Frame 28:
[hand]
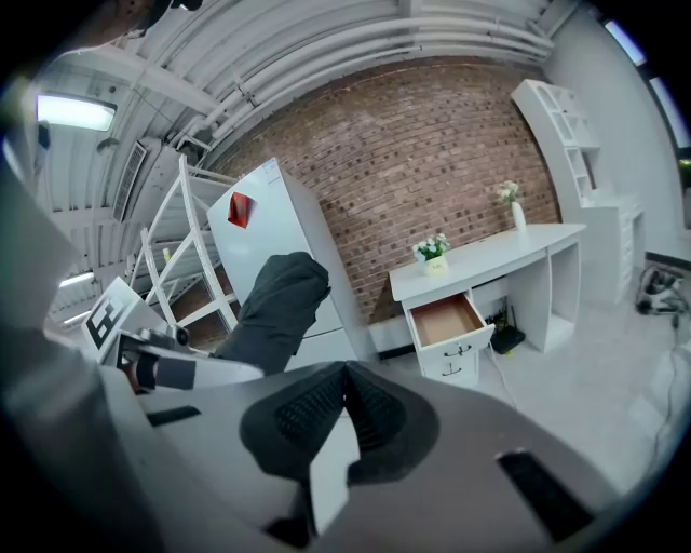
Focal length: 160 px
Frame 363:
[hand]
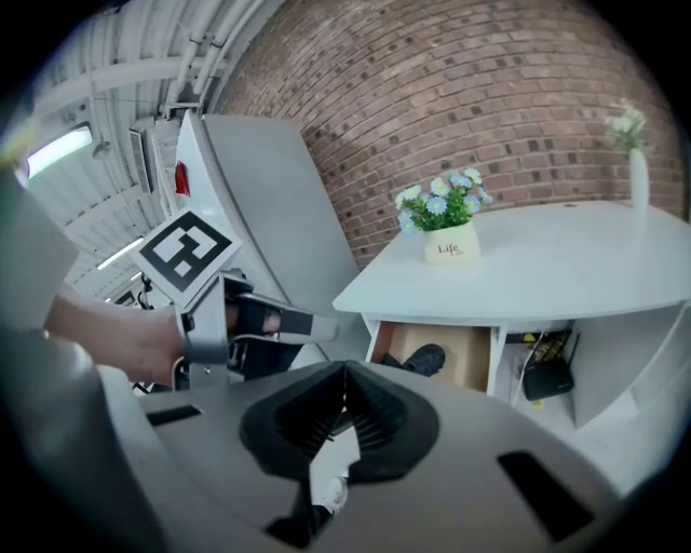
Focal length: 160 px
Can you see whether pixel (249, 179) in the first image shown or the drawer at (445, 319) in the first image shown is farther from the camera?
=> drawer at (445, 319) in the first image shown
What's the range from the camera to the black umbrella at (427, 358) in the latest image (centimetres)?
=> 32.6
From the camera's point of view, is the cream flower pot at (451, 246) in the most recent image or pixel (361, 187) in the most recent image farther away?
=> pixel (361, 187) in the most recent image
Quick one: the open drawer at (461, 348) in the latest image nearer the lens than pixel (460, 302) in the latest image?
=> no
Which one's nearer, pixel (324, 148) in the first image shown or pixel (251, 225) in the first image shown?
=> pixel (251, 225) in the first image shown
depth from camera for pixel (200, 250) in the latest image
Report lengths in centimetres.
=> 9.0
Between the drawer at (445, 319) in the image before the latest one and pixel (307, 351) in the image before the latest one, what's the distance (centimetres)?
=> 73.0
